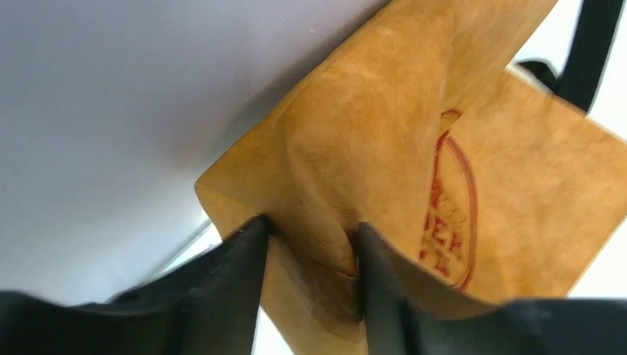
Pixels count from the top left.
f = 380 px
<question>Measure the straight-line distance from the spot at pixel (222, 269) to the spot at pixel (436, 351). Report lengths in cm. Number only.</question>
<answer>5.8</answer>
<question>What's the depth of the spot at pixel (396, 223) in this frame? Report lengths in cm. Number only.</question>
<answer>14.8</answer>
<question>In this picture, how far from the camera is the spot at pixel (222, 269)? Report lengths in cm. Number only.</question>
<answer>9.2</answer>
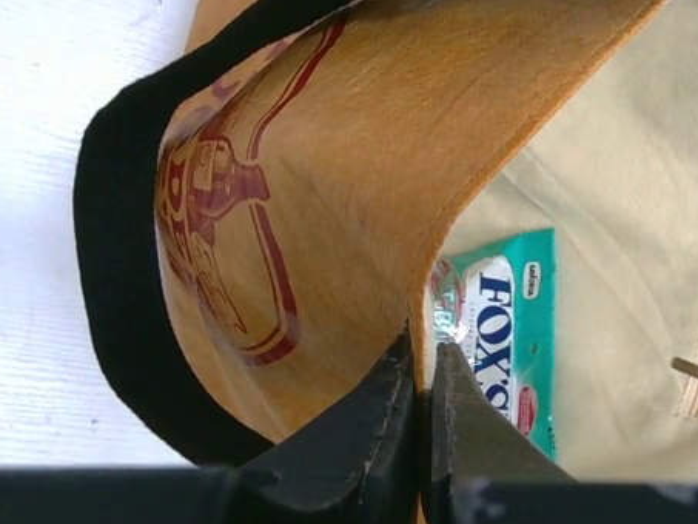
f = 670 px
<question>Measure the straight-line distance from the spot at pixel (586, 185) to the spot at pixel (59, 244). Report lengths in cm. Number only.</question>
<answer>28.9</answer>
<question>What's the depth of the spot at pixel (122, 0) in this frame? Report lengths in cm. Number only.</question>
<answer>39.4</answer>
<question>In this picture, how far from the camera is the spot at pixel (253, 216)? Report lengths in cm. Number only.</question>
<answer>19.6</answer>
